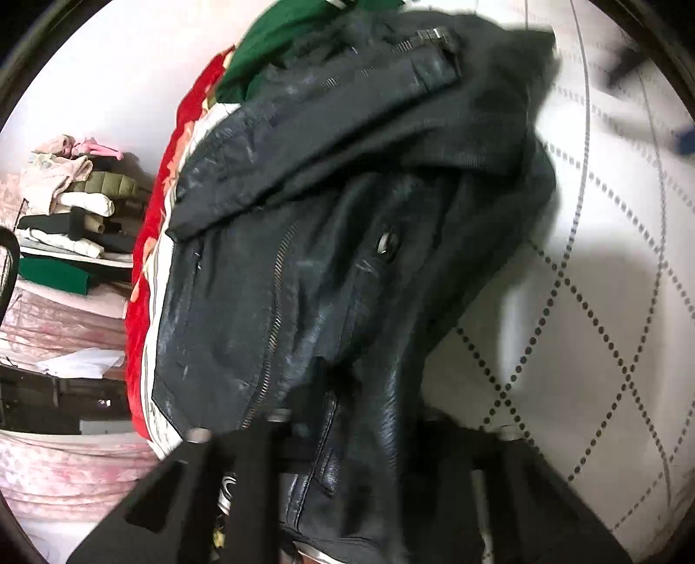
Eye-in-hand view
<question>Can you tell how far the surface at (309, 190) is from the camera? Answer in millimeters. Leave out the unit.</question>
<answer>172</answer>
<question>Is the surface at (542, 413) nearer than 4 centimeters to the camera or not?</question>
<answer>no</answer>
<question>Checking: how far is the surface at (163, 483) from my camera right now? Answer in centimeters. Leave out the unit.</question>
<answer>4.5</answer>
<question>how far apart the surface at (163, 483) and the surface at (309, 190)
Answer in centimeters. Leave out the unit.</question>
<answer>17.9</answer>
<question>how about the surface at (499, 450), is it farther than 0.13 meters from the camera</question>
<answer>no</answer>
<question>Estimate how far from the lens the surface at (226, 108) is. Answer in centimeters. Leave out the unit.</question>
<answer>38.6</answer>
